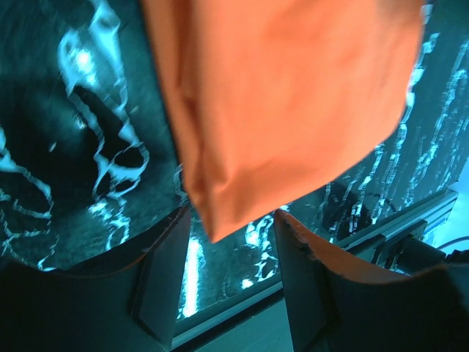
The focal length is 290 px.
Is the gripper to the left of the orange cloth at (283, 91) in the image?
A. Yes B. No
A
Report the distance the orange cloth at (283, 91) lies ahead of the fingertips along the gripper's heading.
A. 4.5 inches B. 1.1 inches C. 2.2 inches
C
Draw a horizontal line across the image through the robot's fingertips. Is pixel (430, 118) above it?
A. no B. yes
B
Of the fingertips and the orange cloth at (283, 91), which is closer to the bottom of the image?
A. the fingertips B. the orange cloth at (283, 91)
A
